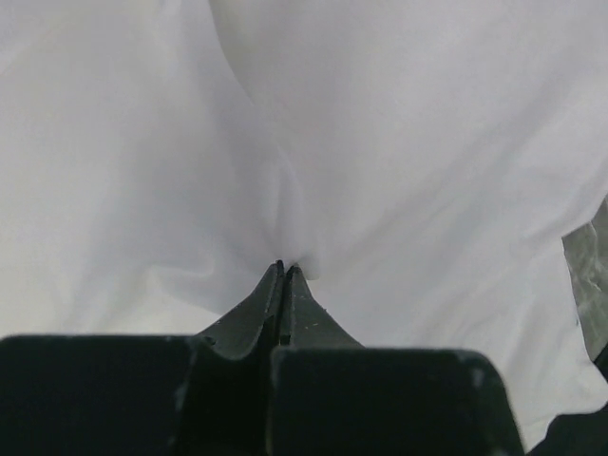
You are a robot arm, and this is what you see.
- The point at (x=452, y=321) — depth? Roughly is fine.
- roughly 26 cm
- How far away does the point at (x=590, y=237) sit from the point where this was shot? Roughly is fine.
- roughly 27 cm
- Figure out whether the point at (x=158, y=36) or the point at (x=518, y=24) is nearer the camera.
- the point at (x=158, y=36)
- what depth is the point at (x=394, y=209) at
Roughly is fine.
- roughly 23 cm
